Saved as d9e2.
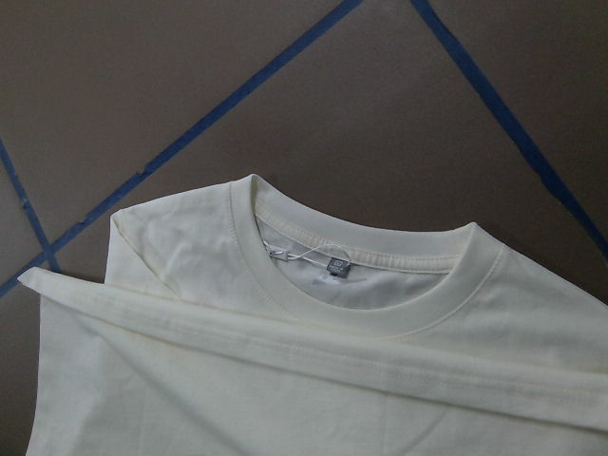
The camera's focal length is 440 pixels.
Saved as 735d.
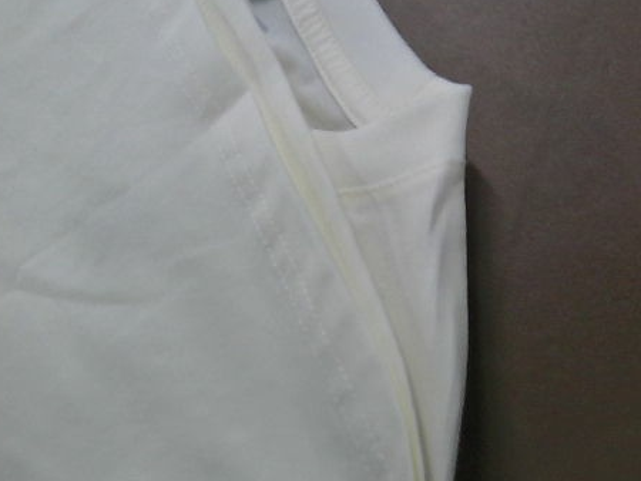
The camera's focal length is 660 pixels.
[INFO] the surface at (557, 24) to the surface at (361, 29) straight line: 6.3cm
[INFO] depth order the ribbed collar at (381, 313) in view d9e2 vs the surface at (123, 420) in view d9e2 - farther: the surface at (123, 420) in view d9e2
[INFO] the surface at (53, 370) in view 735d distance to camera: 23.3cm
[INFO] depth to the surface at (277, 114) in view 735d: 22.1cm
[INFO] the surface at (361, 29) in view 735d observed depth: 22.0cm
